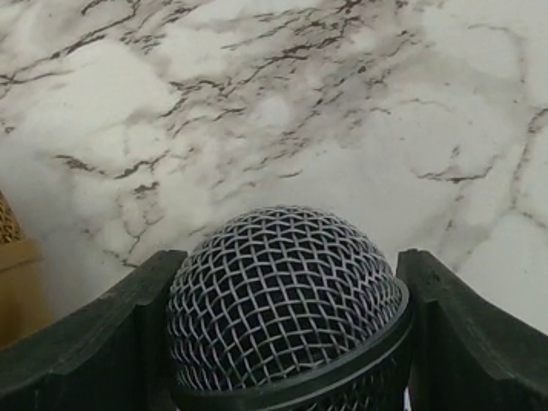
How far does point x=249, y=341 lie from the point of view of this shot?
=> About 10.8 centimeters
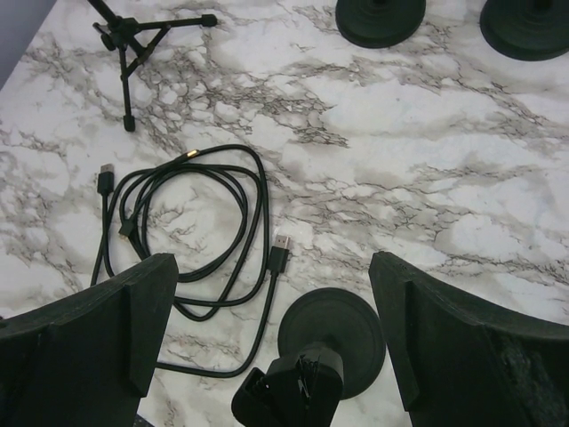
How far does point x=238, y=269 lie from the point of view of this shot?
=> About 39.5 centimeters
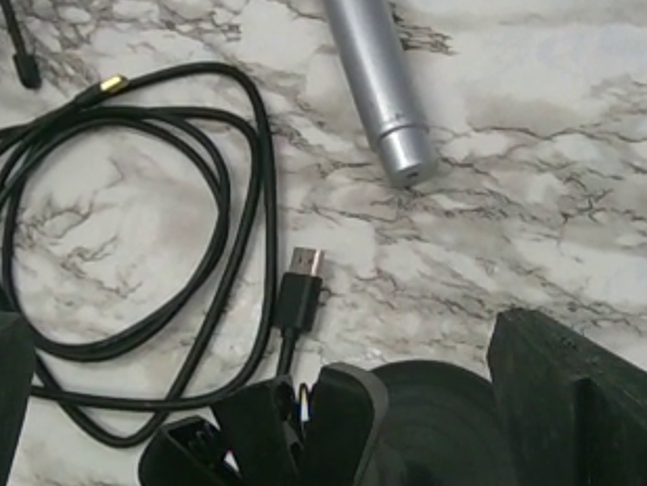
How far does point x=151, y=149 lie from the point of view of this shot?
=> About 46.0 centimeters
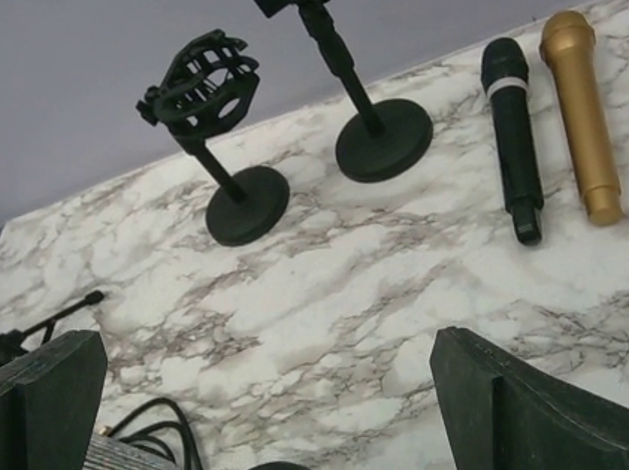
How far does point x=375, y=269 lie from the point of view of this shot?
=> About 56.4 centimeters
